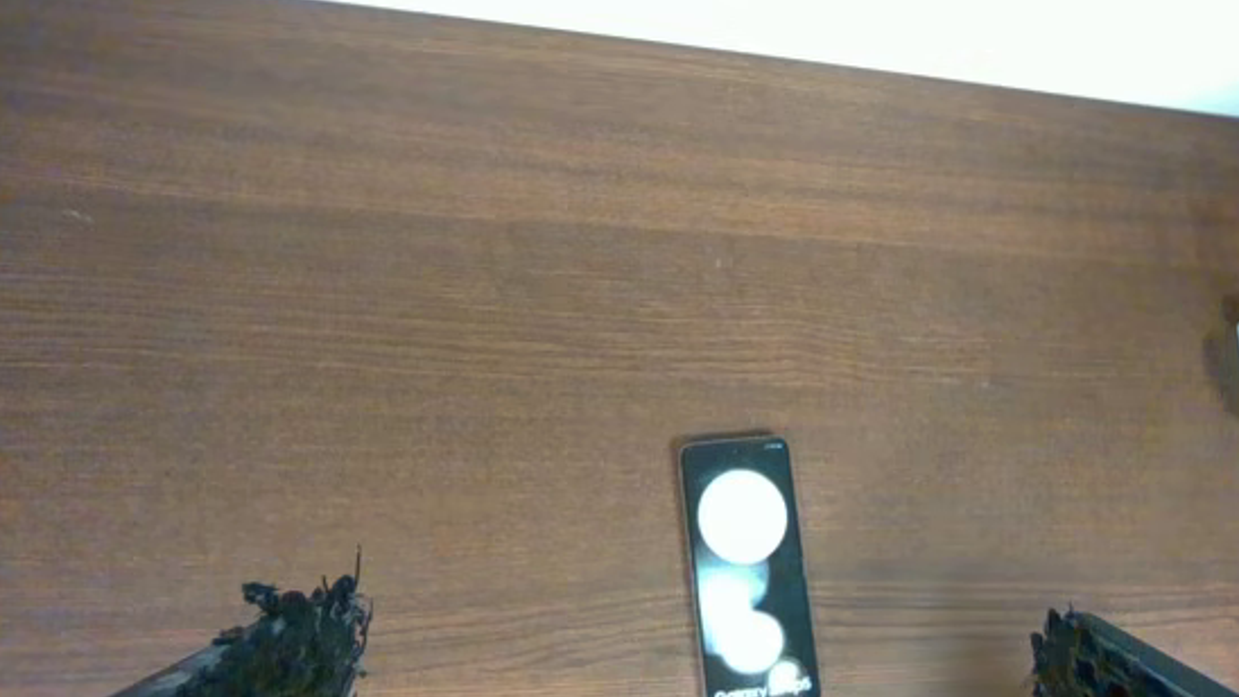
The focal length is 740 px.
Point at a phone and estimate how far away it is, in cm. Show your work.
Position in the image: (740, 501)
Endpoints: (692, 583), (804, 571)
Size in the image = sqrt((804 - 692)^2 + (583 - 571)^2) = 113 px
Actual size: about 7.1 cm
Distance from the camera = focal length * actual size / size in the image = 740 * 7.1 / 113 = 46.5 cm
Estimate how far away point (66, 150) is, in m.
0.425
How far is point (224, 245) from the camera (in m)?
0.433
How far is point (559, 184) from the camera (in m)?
0.489
